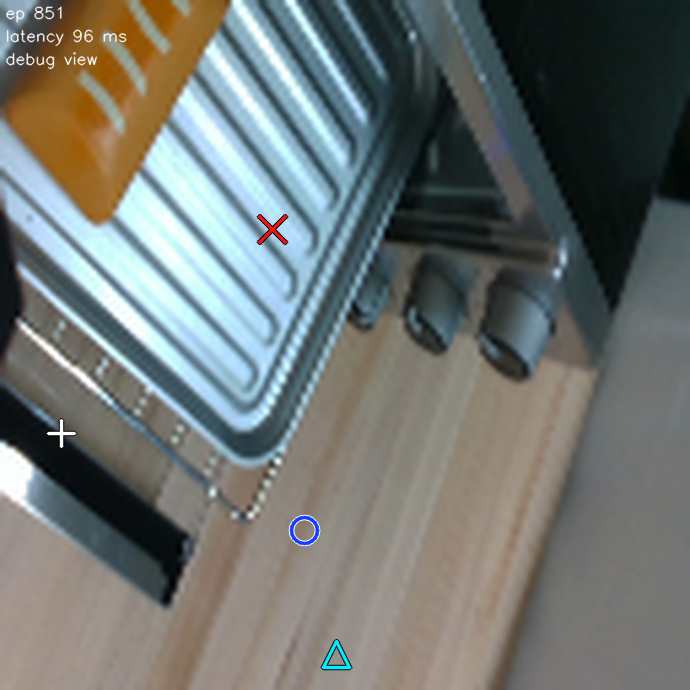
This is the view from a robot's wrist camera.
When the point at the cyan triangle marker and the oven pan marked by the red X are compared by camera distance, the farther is the point at the cyan triangle marker.
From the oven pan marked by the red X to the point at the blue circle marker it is 20.8 cm.
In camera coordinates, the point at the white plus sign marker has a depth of 37.3 cm.
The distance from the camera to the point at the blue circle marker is 49.8 cm.
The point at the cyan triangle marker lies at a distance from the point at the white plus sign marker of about 25.4 cm.
